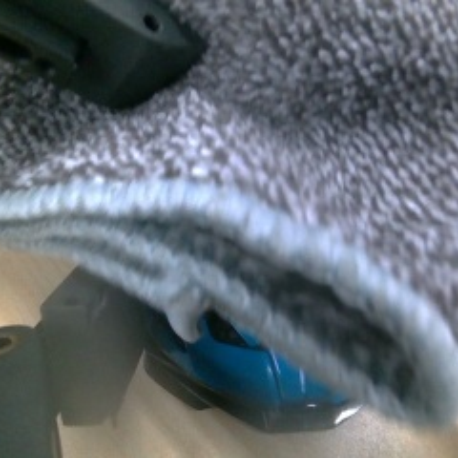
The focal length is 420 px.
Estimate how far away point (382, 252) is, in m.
0.061
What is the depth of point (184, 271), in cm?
6.2
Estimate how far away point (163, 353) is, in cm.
7.7
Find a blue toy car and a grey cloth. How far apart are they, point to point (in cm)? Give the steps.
Blue toy car: pixel (222, 373), depth ~ 7.3 cm
Grey cloth: pixel (292, 197), depth ~ 6.2 cm
Difference across the image ~ 3.2 cm
Depth difference = 7.3 - 6.2 = 1.1 cm
Total distance = sqrt(difference across the image**2 + depth difference**2) = sqrt(3.2**2 + 1.1**2) = 3.4 cm
